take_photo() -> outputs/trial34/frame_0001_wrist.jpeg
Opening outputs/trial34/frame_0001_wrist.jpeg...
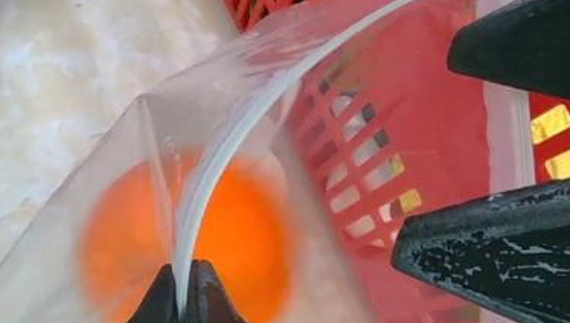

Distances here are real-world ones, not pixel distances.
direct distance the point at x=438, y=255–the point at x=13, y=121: 313 mm
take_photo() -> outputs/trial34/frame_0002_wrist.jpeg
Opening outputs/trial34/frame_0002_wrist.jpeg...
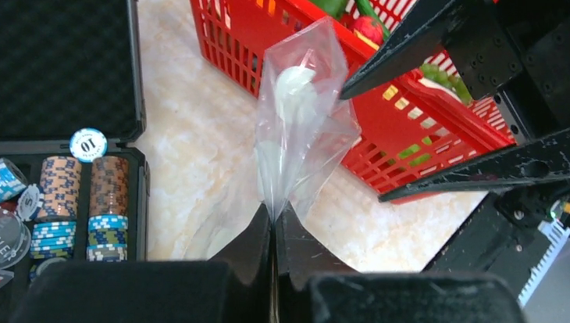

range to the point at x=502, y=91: 189 mm
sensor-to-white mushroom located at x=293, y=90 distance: 146 mm
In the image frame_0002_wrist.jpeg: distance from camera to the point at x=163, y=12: 554 mm
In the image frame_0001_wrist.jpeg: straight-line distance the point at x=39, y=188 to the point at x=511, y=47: 276 mm
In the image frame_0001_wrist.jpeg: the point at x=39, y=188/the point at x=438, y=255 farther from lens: the point at x=39, y=188
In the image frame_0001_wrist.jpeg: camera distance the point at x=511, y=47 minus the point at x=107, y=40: -240 mm
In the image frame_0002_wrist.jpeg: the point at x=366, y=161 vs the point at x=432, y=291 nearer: the point at x=432, y=291
